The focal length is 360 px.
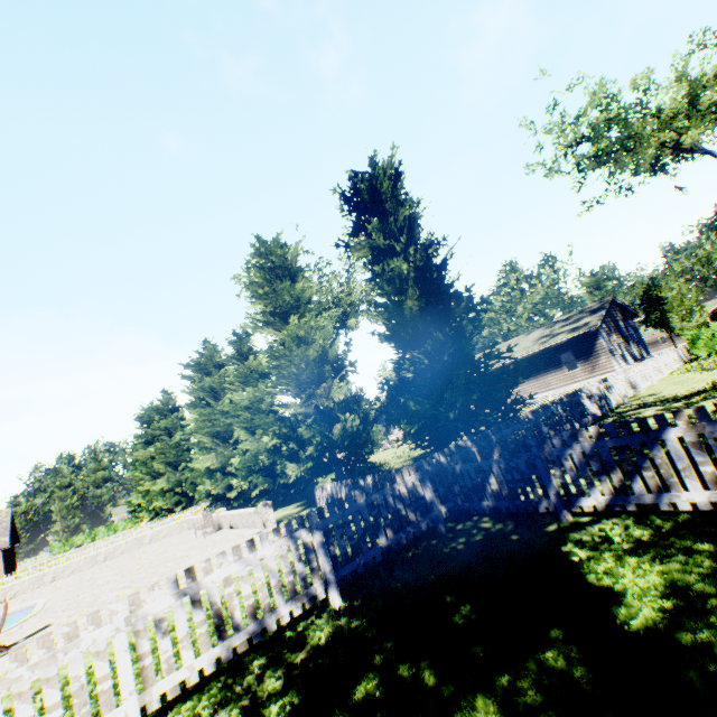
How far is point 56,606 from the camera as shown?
515 inches

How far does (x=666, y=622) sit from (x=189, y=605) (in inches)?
347

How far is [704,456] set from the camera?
436cm

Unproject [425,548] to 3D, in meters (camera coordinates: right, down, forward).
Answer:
(1.25, 3.56, 6.71)

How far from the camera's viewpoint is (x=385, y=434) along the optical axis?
1727 cm

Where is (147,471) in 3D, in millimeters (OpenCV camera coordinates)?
(-22716, 12111, 38562)

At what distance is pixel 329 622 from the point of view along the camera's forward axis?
16.2 feet

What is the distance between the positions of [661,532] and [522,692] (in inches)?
115

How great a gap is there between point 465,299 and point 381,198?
4810 mm

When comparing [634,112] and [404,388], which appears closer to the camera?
[404,388]

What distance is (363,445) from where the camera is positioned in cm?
1608

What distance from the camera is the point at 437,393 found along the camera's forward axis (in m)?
11.6

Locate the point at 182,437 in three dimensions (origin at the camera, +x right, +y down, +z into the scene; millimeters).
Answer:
(-15642, 7002, 31781)

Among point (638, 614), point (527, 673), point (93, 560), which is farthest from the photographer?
point (93, 560)

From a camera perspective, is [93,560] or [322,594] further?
[93,560]

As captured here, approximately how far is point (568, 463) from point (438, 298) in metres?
6.98

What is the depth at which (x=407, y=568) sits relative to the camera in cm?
607

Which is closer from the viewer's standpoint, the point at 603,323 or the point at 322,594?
the point at 322,594

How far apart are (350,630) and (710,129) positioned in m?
26.5

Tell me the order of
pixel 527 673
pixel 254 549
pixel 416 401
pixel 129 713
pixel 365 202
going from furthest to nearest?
pixel 365 202
pixel 416 401
pixel 254 549
pixel 129 713
pixel 527 673

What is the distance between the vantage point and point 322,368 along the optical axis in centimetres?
1633

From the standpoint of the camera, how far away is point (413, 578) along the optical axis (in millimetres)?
5602

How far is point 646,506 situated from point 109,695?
22.6 feet
